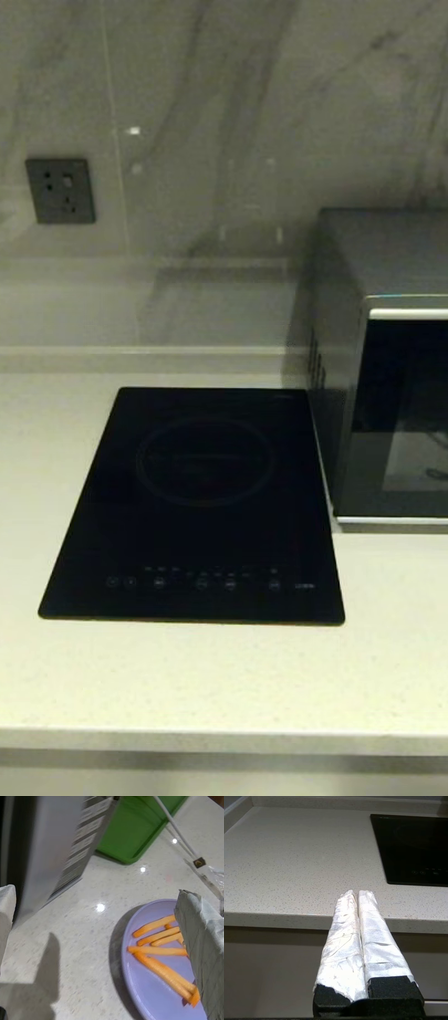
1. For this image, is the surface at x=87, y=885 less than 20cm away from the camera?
No.
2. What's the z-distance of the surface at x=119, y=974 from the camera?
27.3cm.
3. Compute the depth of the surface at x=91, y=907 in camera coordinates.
30.0cm.
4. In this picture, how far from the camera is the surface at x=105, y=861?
34.7cm.
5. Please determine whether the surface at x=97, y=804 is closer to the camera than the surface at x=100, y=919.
Yes.
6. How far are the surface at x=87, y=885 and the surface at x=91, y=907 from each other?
3.2cm.
